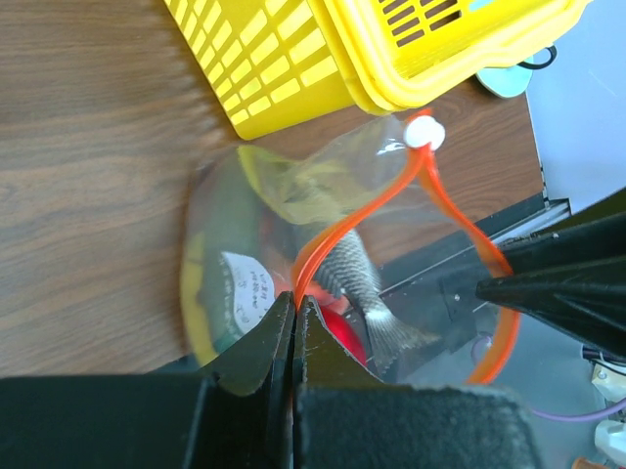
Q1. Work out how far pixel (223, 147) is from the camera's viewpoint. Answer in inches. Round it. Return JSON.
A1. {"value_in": 15}

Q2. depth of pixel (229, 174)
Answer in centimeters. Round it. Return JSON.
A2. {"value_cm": 35}

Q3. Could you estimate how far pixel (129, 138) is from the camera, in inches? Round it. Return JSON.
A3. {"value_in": 13}

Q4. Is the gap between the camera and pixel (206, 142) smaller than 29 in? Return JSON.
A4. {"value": true}

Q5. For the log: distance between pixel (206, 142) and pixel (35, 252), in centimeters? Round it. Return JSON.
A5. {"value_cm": 17}

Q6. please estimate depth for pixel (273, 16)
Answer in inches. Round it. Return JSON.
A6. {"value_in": 9}

